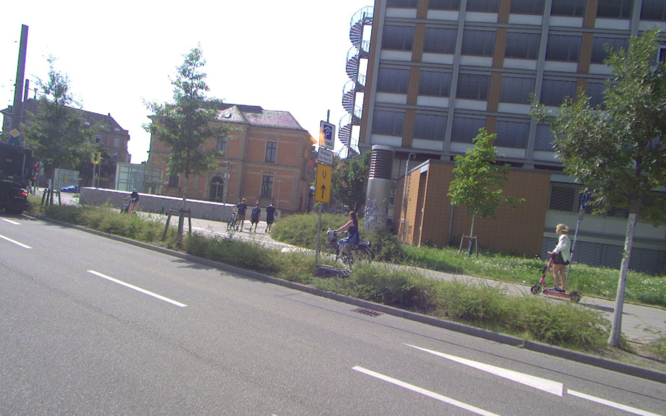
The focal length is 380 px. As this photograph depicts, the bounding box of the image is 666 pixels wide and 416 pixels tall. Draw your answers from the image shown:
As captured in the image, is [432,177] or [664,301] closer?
[664,301]

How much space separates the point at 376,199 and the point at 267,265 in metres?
6.77

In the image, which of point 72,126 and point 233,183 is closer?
point 72,126

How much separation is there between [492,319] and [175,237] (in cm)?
1085

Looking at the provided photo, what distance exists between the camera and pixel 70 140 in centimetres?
1932

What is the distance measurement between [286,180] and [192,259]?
122ft

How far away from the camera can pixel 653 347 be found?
6.32 m

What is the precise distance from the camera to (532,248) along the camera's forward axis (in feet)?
66.9

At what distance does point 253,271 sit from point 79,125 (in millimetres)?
15687

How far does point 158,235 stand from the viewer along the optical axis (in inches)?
496

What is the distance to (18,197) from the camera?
17722mm

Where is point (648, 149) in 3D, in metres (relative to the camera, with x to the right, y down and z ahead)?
(4.61, -0.81, 5.64)

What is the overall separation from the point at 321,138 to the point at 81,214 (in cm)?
1216

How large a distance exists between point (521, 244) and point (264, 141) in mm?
34442

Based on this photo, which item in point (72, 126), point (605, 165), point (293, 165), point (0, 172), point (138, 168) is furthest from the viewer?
point (293, 165)

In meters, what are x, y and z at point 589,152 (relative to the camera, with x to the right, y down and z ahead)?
(3.88, -0.81, 5.82)

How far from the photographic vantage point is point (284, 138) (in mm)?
47500

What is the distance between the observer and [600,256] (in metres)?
19.8

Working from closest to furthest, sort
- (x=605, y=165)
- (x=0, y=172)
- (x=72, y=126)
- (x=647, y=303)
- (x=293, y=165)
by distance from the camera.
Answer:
(x=605, y=165) → (x=647, y=303) → (x=0, y=172) → (x=72, y=126) → (x=293, y=165)

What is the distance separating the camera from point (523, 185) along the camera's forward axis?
67.6ft

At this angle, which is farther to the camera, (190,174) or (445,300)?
(190,174)

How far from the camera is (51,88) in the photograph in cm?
1903

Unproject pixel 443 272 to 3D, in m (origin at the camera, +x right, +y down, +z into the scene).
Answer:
(3.73, 2.08, 12.83)
